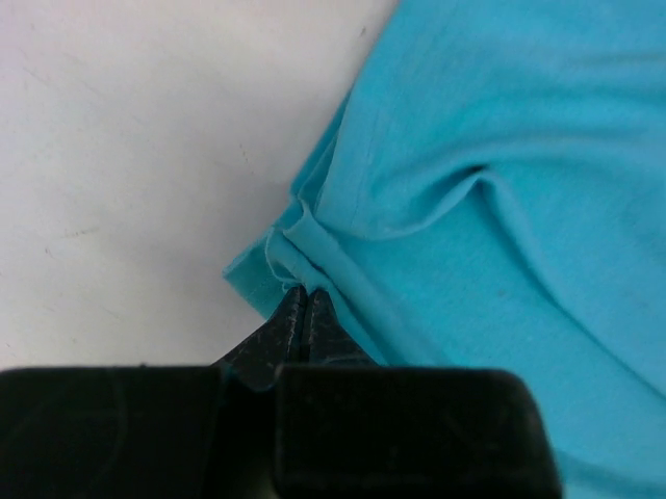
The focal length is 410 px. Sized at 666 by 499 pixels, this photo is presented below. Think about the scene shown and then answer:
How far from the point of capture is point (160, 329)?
0.180 metres

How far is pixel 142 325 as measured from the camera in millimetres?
180

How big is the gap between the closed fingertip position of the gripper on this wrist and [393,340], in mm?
42

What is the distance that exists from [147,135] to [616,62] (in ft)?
0.598

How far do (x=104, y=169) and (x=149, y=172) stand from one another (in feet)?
0.062

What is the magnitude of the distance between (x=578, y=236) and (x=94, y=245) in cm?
20.2

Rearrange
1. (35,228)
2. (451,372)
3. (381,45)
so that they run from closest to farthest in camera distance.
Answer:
(451,372)
(381,45)
(35,228)

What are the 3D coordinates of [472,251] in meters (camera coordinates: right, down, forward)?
(0.060, -0.001, 0.166)

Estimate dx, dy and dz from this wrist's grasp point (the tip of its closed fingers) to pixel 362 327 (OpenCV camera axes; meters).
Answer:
(0.021, 0.014, 0.020)

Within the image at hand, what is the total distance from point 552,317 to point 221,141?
155 mm

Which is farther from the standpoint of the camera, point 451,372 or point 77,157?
point 77,157

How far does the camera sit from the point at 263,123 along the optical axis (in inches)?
6.38

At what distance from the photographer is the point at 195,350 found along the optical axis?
0.594 feet

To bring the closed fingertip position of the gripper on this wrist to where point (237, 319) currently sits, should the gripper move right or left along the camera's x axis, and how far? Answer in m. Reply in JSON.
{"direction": "left", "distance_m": 0.033}

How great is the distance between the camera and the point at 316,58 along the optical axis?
157mm

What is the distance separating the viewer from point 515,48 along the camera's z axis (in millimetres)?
150

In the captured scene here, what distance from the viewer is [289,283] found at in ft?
0.546

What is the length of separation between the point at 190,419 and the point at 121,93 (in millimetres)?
166

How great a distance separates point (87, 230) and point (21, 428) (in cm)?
16.2

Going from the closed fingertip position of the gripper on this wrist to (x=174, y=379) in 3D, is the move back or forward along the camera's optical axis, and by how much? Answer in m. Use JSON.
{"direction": "back", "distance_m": 0.115}

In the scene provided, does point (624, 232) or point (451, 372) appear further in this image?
point (624, 232)

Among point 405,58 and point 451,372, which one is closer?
point 451,372

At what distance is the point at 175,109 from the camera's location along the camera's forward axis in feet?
0.532

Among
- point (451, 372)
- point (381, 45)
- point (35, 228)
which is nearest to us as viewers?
point (451, 372)

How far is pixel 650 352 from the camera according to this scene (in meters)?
0.170

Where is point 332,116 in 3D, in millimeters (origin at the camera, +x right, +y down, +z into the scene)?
(3, -54, 161)

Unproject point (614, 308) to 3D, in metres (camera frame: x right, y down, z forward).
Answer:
(0.120, 0.023, 0.168)
